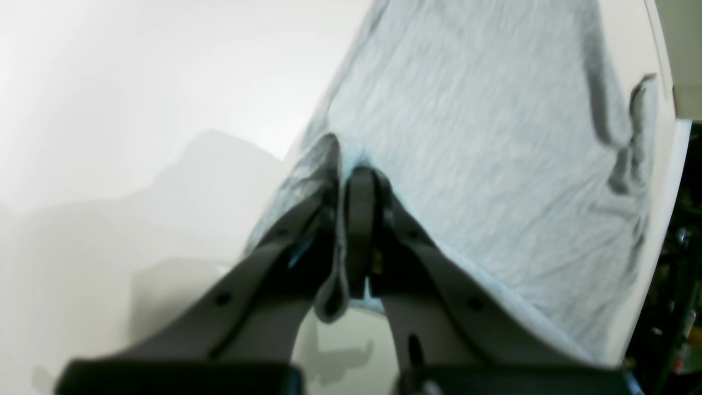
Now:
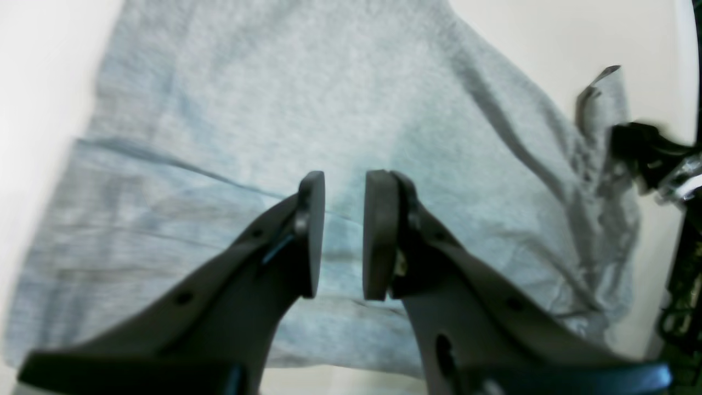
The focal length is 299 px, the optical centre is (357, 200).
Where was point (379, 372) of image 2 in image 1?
out of view
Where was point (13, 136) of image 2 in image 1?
[35, 87]
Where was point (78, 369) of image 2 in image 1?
on the gripper
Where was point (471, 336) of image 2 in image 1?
on the gripper
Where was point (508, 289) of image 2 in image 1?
on the gripper
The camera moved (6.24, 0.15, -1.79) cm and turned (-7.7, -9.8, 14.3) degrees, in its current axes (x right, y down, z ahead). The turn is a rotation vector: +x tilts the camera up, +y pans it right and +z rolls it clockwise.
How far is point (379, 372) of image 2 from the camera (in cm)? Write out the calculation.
Match in image 1: out of view, so can't triangulate
Depth by eye ≈ 29.2 cm
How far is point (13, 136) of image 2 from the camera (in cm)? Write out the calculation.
Match in image 1: (35, 87)
Lens distortion: too large to triangulate
Depth by eye ≈ 15.6 cm
